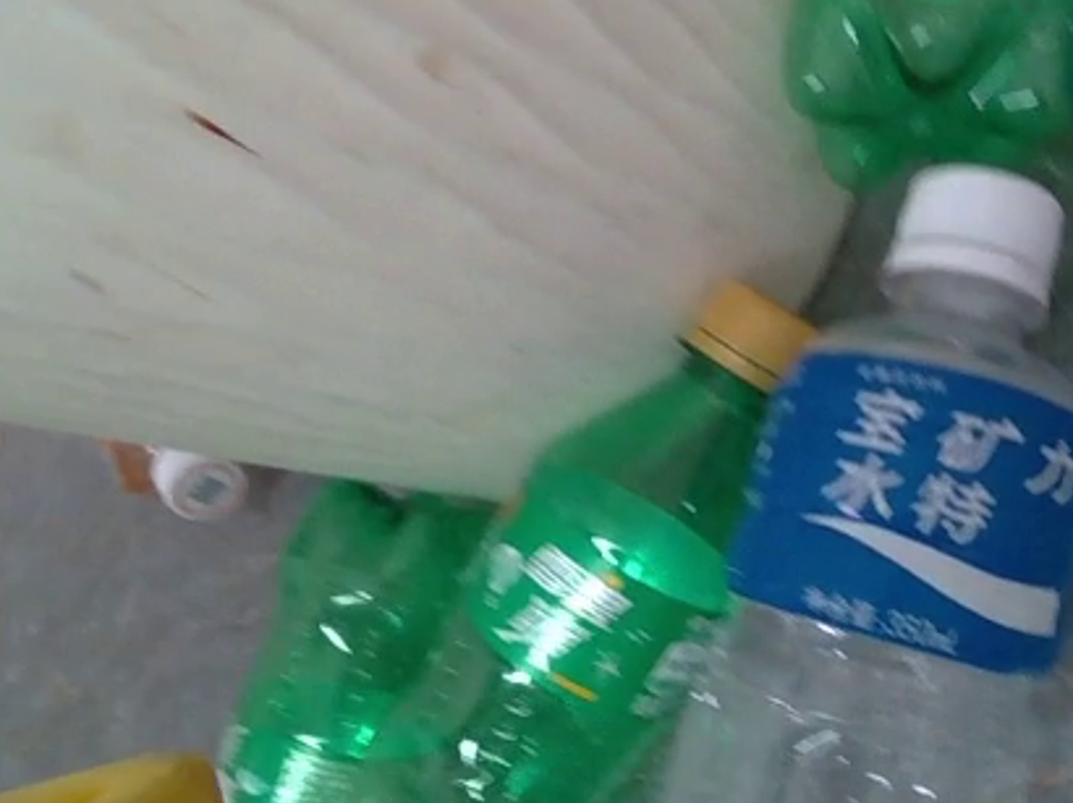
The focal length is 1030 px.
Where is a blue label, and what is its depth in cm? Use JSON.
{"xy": [922, 495], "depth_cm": 16.7}
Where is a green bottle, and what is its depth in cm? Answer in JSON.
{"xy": [566, 660], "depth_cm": 21.5}
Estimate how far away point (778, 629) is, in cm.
17.6
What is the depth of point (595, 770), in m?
0.23
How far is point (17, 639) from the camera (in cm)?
55.2
